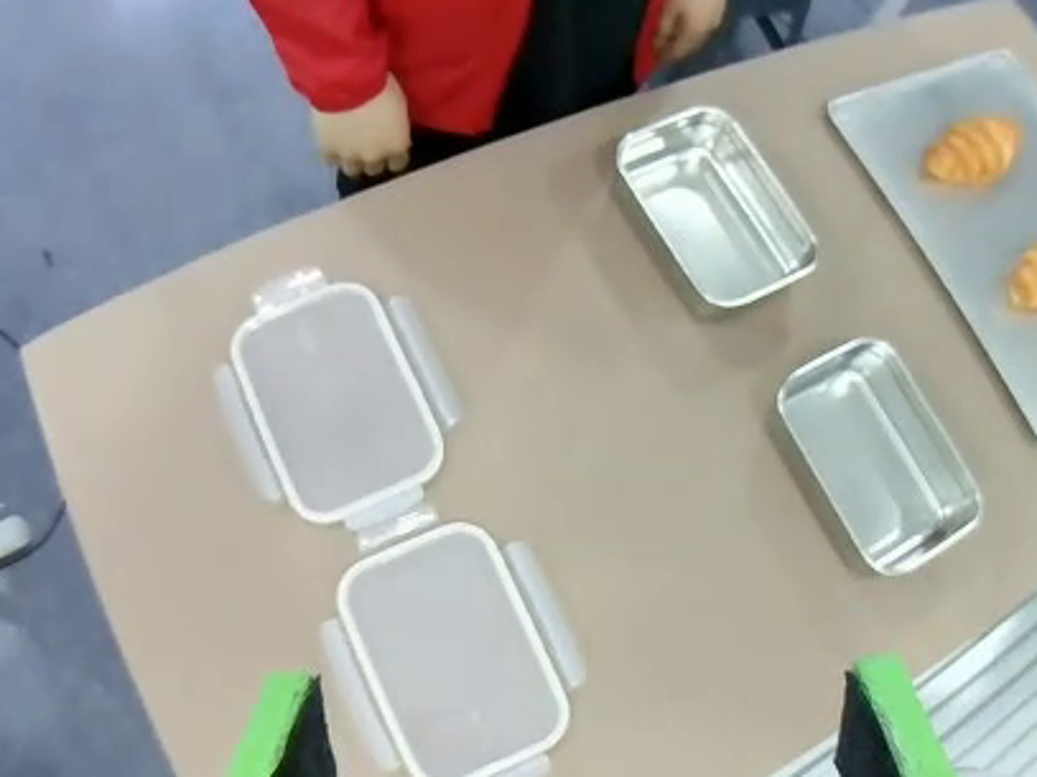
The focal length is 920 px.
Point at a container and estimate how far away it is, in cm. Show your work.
Position in the image: (714, 212)
Edge pixels: (656, 125), (767, 293)
Size in pixels = sqrt((767 - 656)^2 + (293 - 125)^2) = 201 px
Physical size ≈ 18.3 cm
Depth = focal length * physical size / size in pixels = 920 * 18.3 / 201 = 83.8 cm
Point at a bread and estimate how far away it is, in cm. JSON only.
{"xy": [979, 149], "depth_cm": 86.7}
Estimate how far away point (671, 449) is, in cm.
75.9
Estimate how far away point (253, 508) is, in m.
0.69
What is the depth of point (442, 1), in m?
0.70
